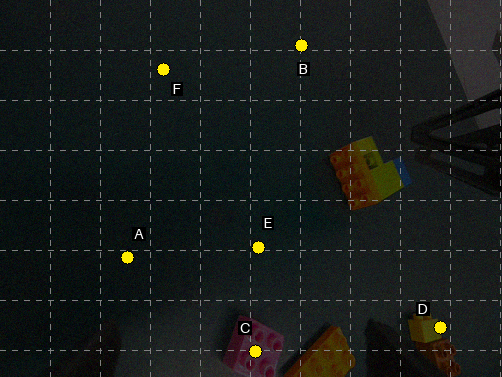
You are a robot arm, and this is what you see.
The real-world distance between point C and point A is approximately 0.103 m.
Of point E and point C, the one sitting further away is point E.
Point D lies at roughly 0.292 m from the camera.
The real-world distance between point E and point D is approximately 0.248 m.
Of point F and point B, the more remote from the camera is point B.
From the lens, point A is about 0.162 m away.
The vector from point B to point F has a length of 0.182 m.
